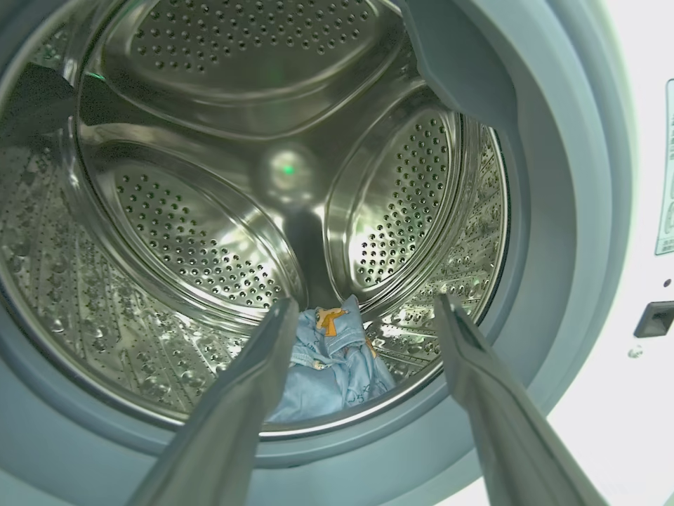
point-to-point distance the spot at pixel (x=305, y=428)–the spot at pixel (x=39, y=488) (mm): 155
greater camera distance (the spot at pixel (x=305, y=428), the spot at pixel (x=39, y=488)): spot at pixel (x=305, y=428)
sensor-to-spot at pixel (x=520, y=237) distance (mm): 170
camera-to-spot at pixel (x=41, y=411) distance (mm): 193
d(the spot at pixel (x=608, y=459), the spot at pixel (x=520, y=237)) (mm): 159
